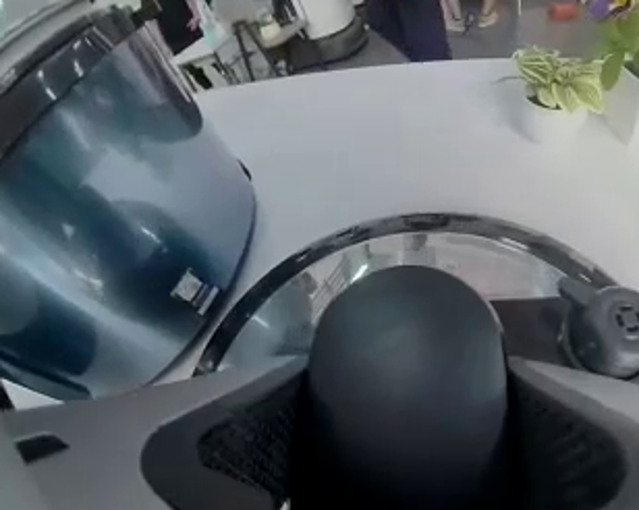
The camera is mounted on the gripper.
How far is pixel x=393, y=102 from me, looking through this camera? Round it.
31 cm or so.
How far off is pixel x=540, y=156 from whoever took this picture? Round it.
That's 20 cm.
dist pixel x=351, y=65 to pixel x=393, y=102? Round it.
Straight line: 231 cm.
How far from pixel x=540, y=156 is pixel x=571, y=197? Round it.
Close to 5 cm.
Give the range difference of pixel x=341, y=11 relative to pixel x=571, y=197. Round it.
That's about 185 cm.
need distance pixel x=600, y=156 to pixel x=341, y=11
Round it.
Roughly 258 cm.
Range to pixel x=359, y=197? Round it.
25 cm from the camera.
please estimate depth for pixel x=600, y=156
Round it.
It's roughly 17 cm from the lens.
